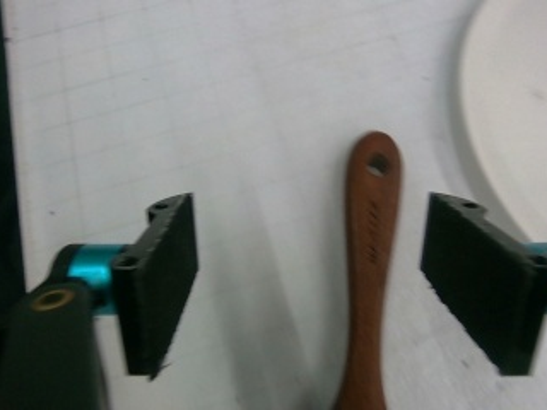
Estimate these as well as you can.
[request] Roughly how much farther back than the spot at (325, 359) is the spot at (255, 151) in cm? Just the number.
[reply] 3
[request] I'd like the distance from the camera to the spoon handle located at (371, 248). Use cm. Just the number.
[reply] 14
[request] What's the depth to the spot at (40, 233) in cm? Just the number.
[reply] 16
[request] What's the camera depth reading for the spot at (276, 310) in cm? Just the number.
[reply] 15
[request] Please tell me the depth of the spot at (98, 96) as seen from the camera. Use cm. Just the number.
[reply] 18
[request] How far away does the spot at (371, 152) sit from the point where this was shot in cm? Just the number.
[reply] 15
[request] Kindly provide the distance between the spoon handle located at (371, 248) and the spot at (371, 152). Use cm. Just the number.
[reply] 4
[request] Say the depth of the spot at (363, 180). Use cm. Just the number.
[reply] 15
